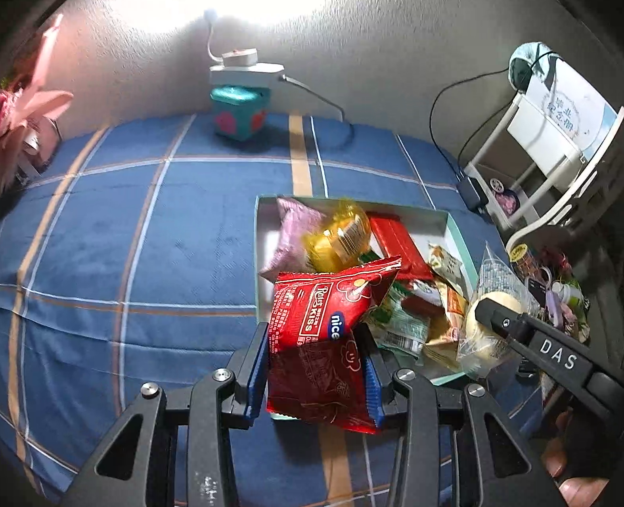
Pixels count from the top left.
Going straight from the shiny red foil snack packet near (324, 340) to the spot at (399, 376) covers 1.3 in.
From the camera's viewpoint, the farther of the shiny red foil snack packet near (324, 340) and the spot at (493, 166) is the spot at (493, 166).
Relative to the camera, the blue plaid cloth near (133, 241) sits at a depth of 9.3 in.
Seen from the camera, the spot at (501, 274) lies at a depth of 5.7 in.
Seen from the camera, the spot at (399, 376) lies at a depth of 2.8 in.
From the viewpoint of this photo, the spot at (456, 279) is 10.8 in away.
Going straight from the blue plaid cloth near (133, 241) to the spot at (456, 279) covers 15.9 in.
